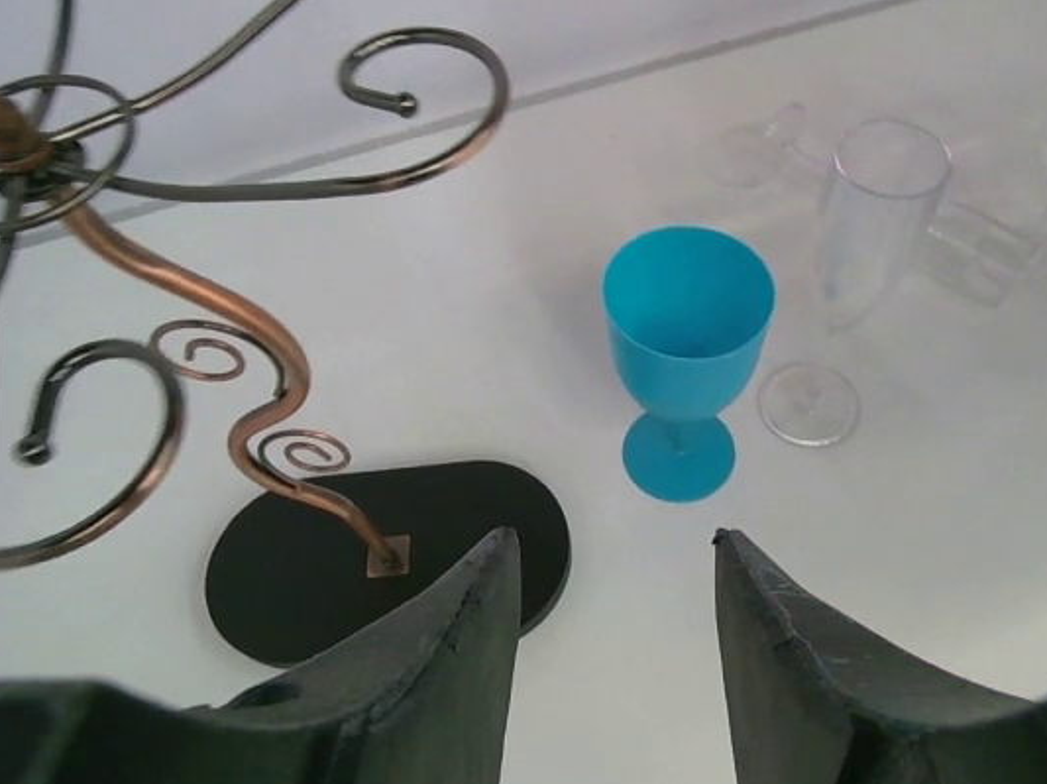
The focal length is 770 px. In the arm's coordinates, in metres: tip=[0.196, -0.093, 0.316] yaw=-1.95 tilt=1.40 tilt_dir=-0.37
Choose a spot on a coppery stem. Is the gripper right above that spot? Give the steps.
Coppery stem: pixel (124, 254)
Going straight down, the gripper lands at: (637, 768)
Gap right in the image ≈ -0.149 m
Gap up in the image ≈ 0.107 m
Image right, in the arm's axes = (cos(yaw), sin(yaw)) = (cos(-1.95), sin(-1.95)) = (-0.370, -0.929)
Image up, in the arm's axes = (-sin(yaw), cos(yaw)) = (0.929, -0.370)
Move = gap right × image right + gap up × image up = -0.149 × (-0.370, -0.929) + 0.107 × (0.929, -0.370) = (0.155, 0.099) m
Target = tip + move = (0.196, -0.093) + (0.155, 0.099) = (0.351, 0.006) m
Length of the move = √(0.155² + 0.099²) = 0.184 m
Lined up (within 0.02 m)? 0.184 ≥ 0.02, so no
